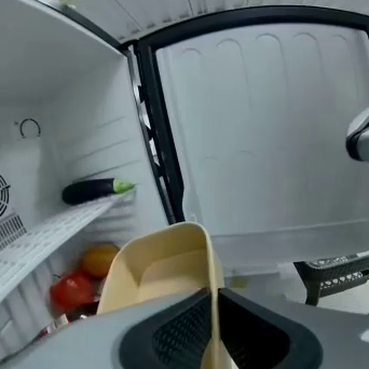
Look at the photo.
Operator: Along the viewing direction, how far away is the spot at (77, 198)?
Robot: approximately 30.5 centimetres
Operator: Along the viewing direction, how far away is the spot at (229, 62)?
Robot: approximately 22.0 centimetres
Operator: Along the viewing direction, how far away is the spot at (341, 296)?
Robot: approximately 44.2 centimetres
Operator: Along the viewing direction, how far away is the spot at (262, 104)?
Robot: approximately 22.3 centimetres
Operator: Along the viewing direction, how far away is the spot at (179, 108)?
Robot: approximately 26.1 centimetres
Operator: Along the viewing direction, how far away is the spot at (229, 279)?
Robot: approximately 29.7 centimetres
